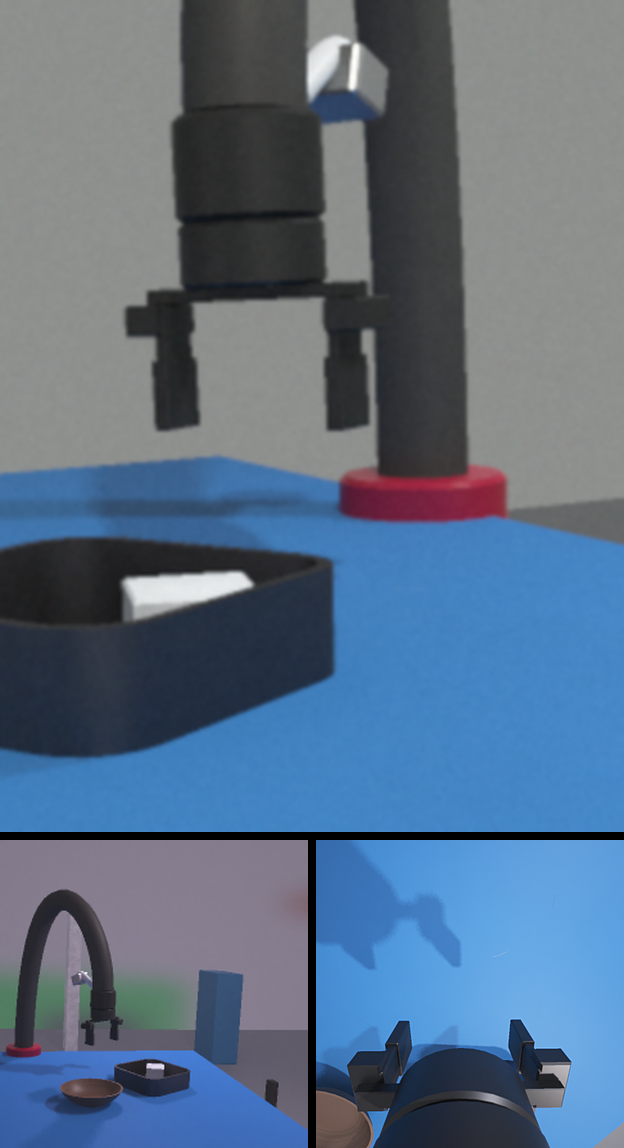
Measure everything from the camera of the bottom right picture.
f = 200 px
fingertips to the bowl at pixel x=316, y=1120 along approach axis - 6.1 cm.
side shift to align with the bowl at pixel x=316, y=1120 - 18.1 cm left.
